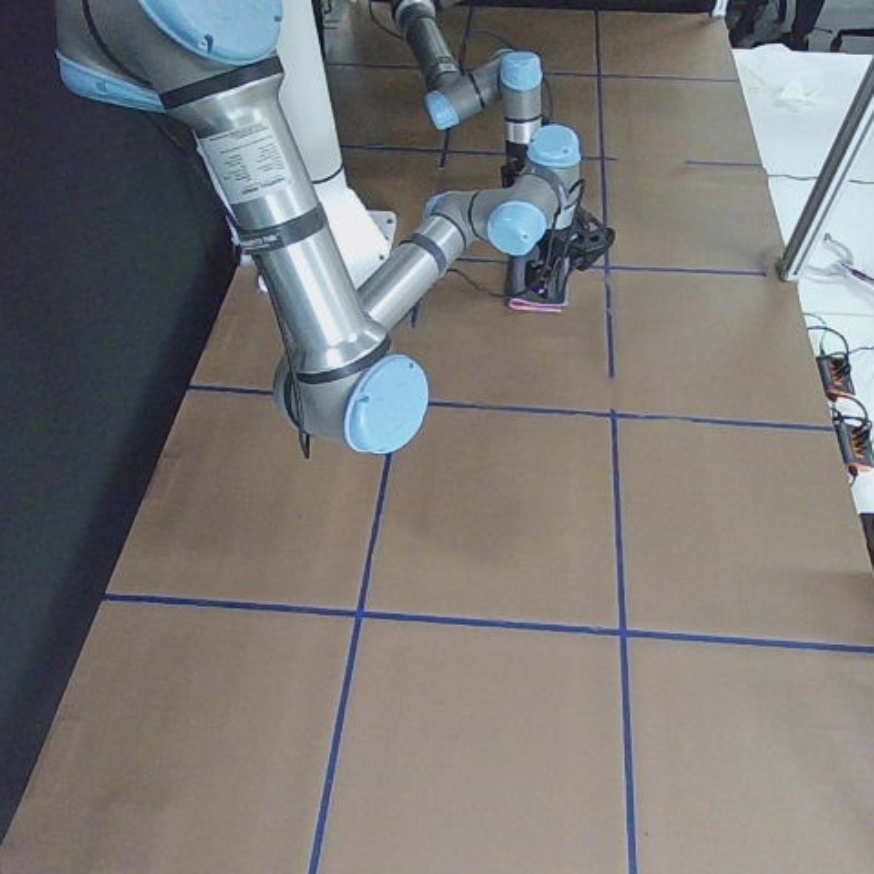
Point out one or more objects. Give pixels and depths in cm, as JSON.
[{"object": "pink towel grey back", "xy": [521, 303], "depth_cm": 139.1}, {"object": "crumpled white tissue", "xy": [792, 97], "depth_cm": 203.6}, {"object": "grabber reach tool", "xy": [840, 257], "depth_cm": 162.6}]
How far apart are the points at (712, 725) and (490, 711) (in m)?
0.31
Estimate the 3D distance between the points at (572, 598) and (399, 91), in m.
1.49
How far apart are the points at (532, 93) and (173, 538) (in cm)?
103.2
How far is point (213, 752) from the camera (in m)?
0.91
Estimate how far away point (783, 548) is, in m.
1.08
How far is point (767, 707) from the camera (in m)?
0.94
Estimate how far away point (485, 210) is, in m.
0.99
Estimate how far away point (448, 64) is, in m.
1.40
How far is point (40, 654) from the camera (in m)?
1.05
